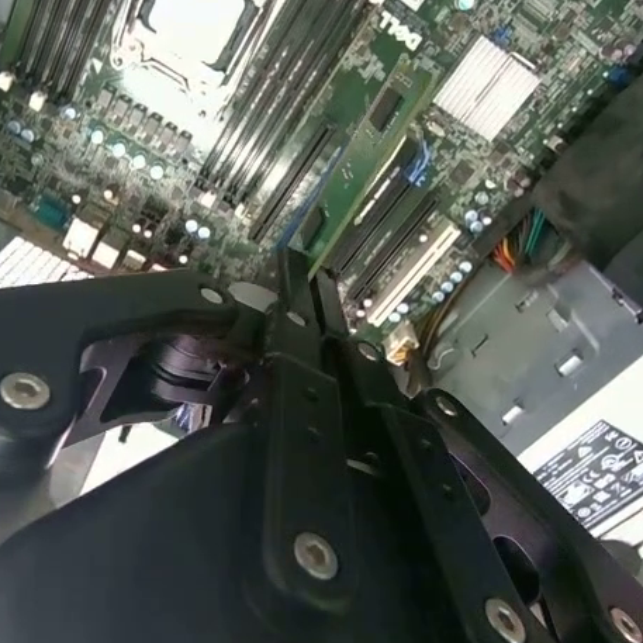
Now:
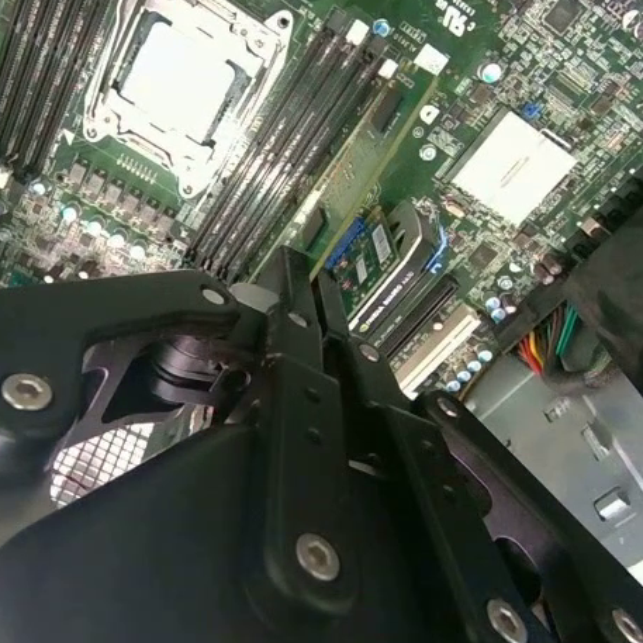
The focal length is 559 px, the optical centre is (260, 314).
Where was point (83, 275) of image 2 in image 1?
[107, 195]
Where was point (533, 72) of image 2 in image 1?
[503, 1]
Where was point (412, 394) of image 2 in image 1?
[402, 305]
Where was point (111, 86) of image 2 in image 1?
[137, 17]
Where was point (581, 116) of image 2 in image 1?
[545, 41]
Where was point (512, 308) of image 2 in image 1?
[488, 220]
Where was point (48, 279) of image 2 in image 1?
[75, 202]
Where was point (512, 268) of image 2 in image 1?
[488, 184]
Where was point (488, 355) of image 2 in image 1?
[468, 266]
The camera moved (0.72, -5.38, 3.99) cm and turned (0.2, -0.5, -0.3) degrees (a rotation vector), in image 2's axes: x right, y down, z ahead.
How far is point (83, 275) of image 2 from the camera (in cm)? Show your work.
Same point in image 1: (107, 195)
Lens distortion: small
Without the rotation = (107, 195) rotated by (-0.2, 0.5, 0.3) degrees = (113, 197)
Disparity in y = 197 - 275 = -78 px
Pixels from centre = 197 - 314 = -117 px
Depth = (focal length · move down - pixels from centre · move ahead) / disparity = (559 · (-5.38) - (-117) · 3.99) / (-78) = (-3007.42 - (-466.83)) / (-78) = -2540.59 / (-78) = 32.6 cm
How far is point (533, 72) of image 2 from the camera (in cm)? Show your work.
Same point in image 1: (503, 1)
Lens distortion: small
Without the rotation = (503, 1) rotated by (-0.2, 0.5, 0.3) degrees = (510, 4)
Disparity in y = 4 - 72 = -68 px
Pixels from centre = 4 - 314 = -310 px
Depth = (focal length · move down - pixels from centre · move ahead) / disparity = (559 · (-5.38) - (-310) · 3.99) / (-68) = (-3007.42 - (-1236.9)) / (-68) = -1770.52 / (-68) = 26.0 cm
